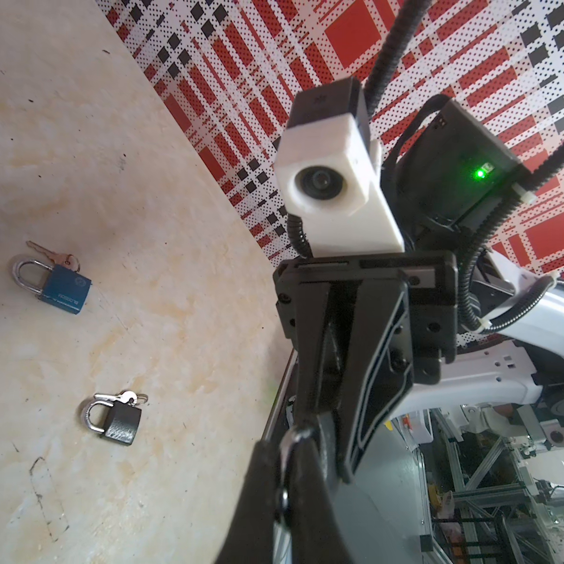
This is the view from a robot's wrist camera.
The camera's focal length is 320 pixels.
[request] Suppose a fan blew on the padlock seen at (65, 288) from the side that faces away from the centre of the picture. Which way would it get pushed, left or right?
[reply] right
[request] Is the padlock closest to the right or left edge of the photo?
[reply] left
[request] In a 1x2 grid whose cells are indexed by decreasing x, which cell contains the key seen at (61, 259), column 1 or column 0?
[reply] column 1
